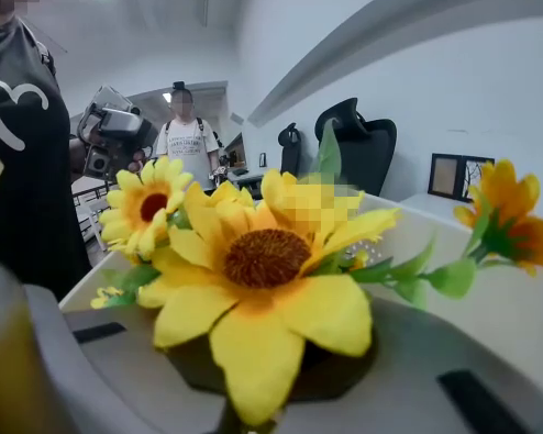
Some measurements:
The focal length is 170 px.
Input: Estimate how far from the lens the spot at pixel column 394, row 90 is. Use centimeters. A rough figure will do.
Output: 46 cm
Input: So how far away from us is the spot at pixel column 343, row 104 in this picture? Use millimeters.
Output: 563 mm
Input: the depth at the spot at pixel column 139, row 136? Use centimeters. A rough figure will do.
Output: 15 cm
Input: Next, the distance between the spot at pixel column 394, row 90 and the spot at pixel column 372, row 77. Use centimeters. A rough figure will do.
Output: 14 cm
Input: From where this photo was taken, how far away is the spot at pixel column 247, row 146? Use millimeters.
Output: 2571 mm
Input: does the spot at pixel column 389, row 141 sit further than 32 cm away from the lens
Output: yes
